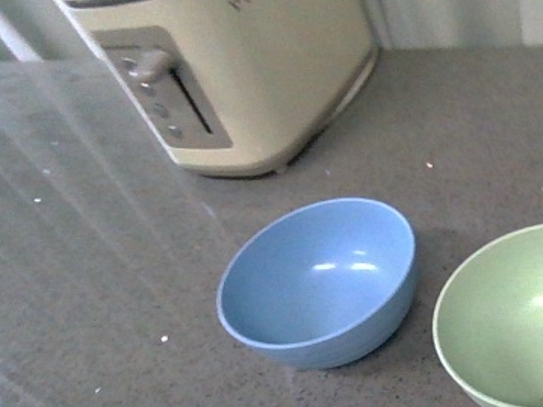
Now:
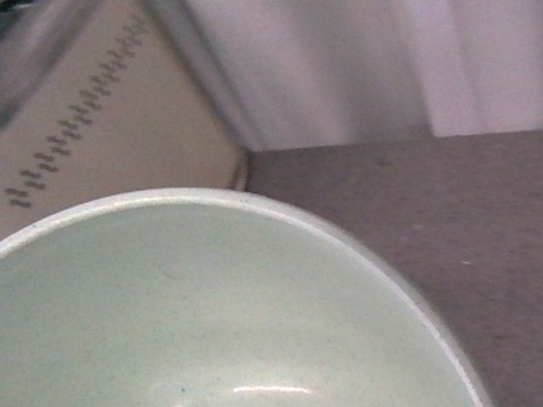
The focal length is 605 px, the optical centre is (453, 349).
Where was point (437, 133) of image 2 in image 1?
[526, 42]
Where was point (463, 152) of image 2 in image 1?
[542, 55]
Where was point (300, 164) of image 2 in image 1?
[418, 58]
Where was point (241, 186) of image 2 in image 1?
[371, 68]
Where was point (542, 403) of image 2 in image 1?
out of view
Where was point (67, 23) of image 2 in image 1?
out of view
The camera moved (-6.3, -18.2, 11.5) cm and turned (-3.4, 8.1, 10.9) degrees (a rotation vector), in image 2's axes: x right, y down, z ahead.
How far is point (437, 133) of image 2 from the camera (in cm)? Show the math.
Same point in image 1: (526, 42)
Lens distortion: small
Corrected for the turn = (526, 42) rotated by (3.4, -8.1, -10.9) degrees = (377, -5)
Parallax in y = -5 - 133 = -138 px
Pixels from centre = -5 - 349 = -354 px
Depth = (focal length * move down - pixels from centre * move ahead) / parallax = (605 * (-18.2) - (-354) * 11.5) / (-138) = (-11011 - (-4071)) / (-138) = -6940 / (-138) = 50.3 cm
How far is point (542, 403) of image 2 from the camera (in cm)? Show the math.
Same point in image 1: out of view, so can't triangulate
Depth: about 34.8 cm
